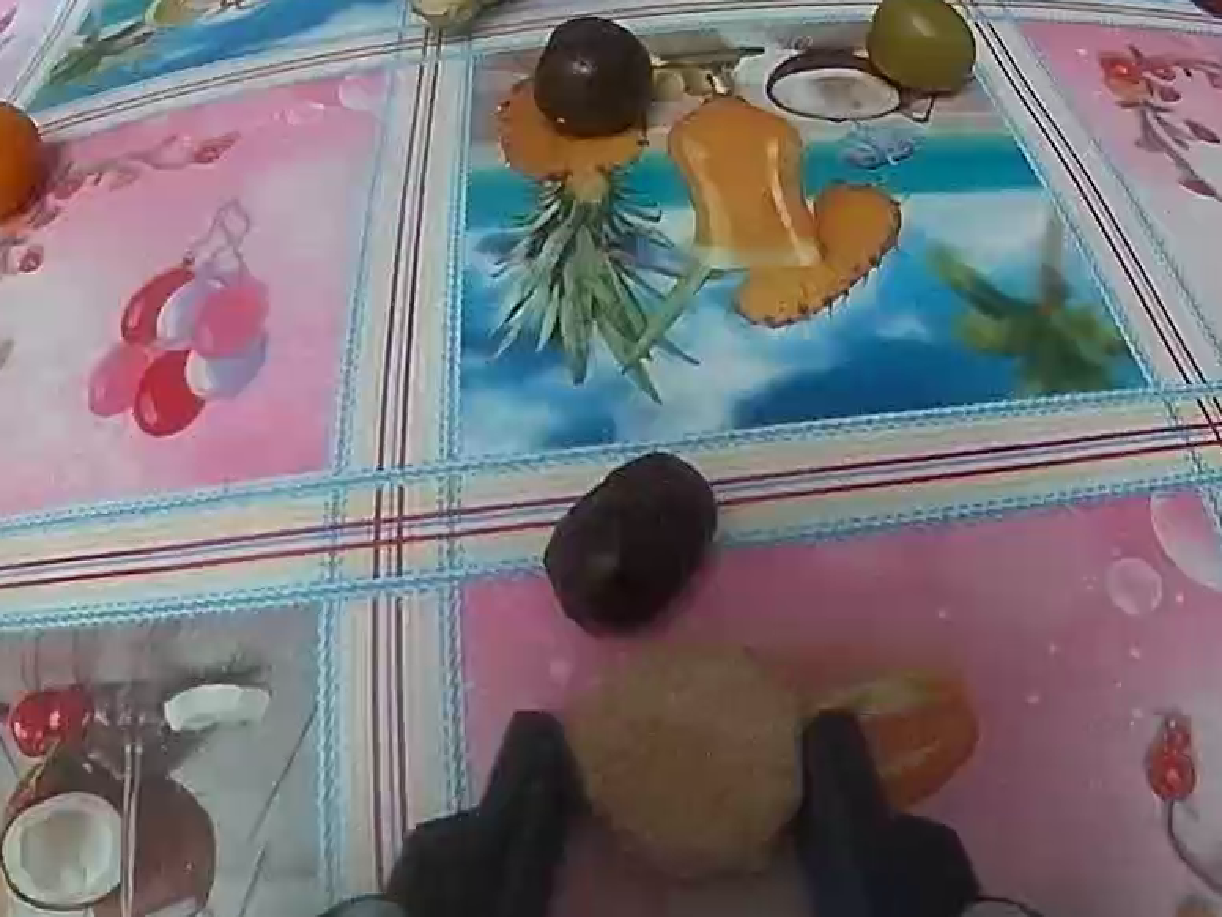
Which edge of the image, left or right, should be trimmed inward to remove the green fruit located at column 915, row 33 while keeping the beige chunk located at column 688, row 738? right
If we want the beige chunk and the green fruit located at column 915, row 33 less likely to touch, which way should the beige chunk be nudged sideways in the picture, left or right? left
Trimming the image from the top edge downward, which of the beige chunk or the green fruit located at column 915, row 33 stays visible longer? the beige chunk
If the green fruit located at column 915, row 33 and the beige chunk swapped places, would the green fruit located at column 915, row 33 end up farther from the camera than it is now? no
Trimming the image upward from its lower edge, which of the green fruit located at column 915, row 33 or the beige chunk is the last to be trimmed off? the green fruit
